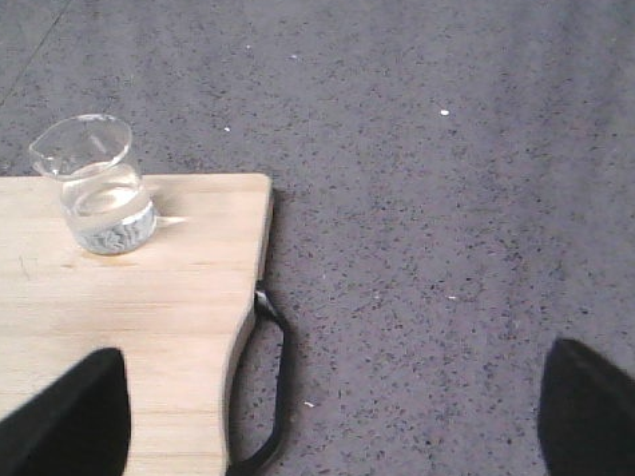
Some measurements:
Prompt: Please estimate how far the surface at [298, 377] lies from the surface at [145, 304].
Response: 8.6 cm

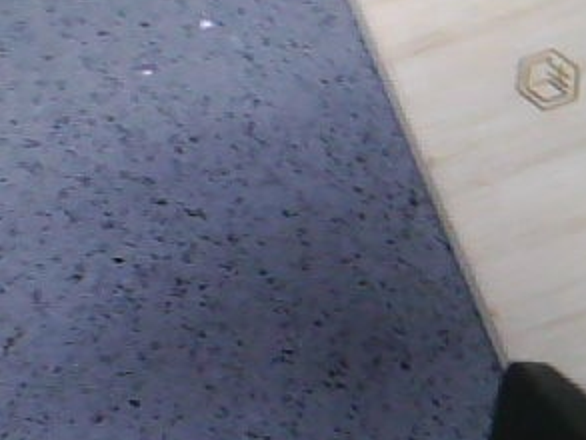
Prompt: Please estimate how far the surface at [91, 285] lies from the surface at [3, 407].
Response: 4.2 cm

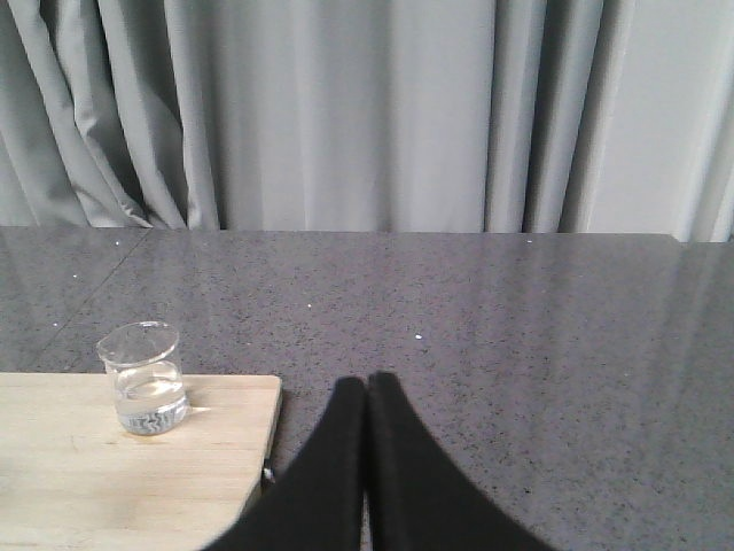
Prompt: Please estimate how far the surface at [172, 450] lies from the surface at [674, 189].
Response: 63.9 cm

